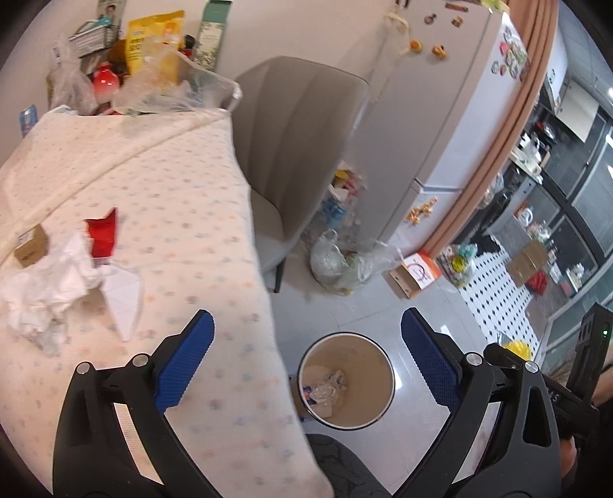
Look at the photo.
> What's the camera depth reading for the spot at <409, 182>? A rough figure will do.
891 millimetres
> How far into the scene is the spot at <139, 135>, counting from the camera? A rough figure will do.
325 millimetres
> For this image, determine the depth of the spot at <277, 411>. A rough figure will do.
138 millimetres
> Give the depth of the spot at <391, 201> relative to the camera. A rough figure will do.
999 millimetres
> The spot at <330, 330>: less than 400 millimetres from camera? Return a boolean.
False
